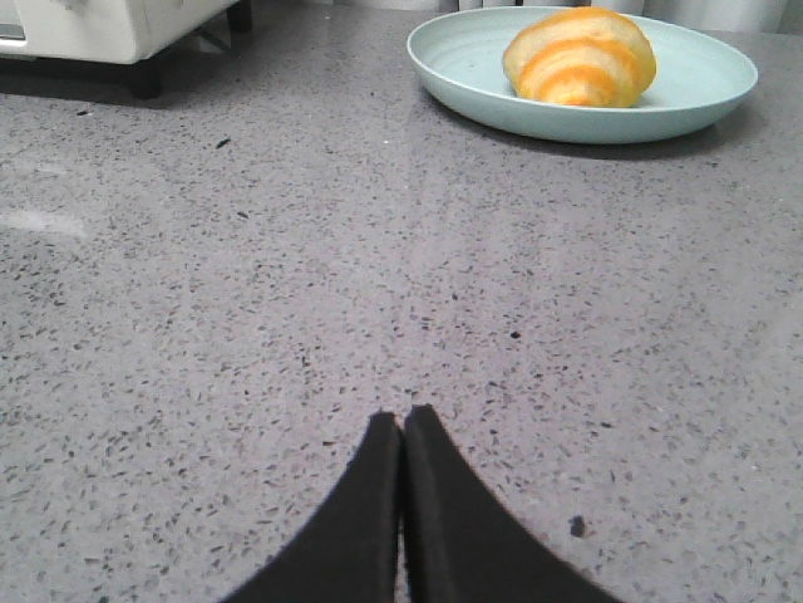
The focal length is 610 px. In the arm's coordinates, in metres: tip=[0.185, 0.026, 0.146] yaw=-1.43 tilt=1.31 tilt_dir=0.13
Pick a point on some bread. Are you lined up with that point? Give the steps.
Bread: at (586, 57)
Where the gripper would land if it went straight down: (409, 574)
Error right in the picture ≈ 0.098 m
Error up in the picture ≈ 0.251 m
Picture right, in the arm's axes = (cos(yaw), sin(yaw)) = (cos(-1.43), sin(-1.43)) = (0.140, -0.990)
Picture up, in the arm's axes = (-sin(yaw), cos(yaw)) = (0.990, 0.140)
Move = error right · picture right + error up · picture up = 0.098 · (0.140, -0.990) + 0.251 · (0.990, 0.140) = (0.262, -0.062) m
Target = tip + move = (0.185, 0.026) + (0.262, -0.062) = (0.447, -0.036) m
Distance to move = √(0.262² + (-0.062)²) = 0.269 m
Lined up (within 0.02 m)? 0.269 ≥ 0.02, so no
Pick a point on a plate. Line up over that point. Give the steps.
Plate: at (456, 49)
Where the gripper would land if it went straight down: (409, 574)
Error right in the picture ≈ 0.042 m
Error up in the picture ≈ 0.365 m
Picture right, in the arm's axes = (cos(yaw), sin(yaw)) = (cos(-1.43), sin(-1.43)) = (0.140, -0.990)
Picture up, in the arm's axes = (-sin(yaw), cos(yaw)) = (0.990, 0.140)
Move = error right · picture right + error up · picture up = 0.042 · (0.140, -0.990) + 0.365 · (0.990, 0.140) = (0.367, 0.010) m
Target = tip + move = (0.185, 0.026) + (0.367, 0.010) = (0.552, 0.036) m
Distance to move = √(0.367² + 0.010²) = 0.367 m
Lined up before the move (within 0.02 m)? 0.367 ≥ 0.02, so no
